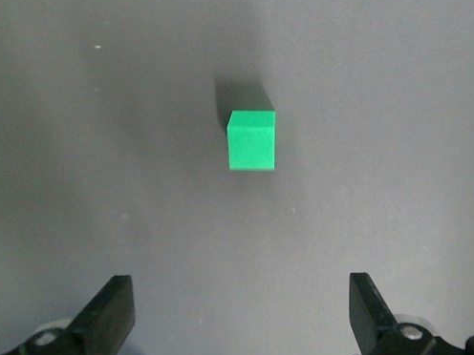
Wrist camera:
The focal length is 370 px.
lens-to-green cube near x=250, y=130 distance:
27.5 centimetres
true width of the green cube near x=250, y=130:
3.4 centimetres
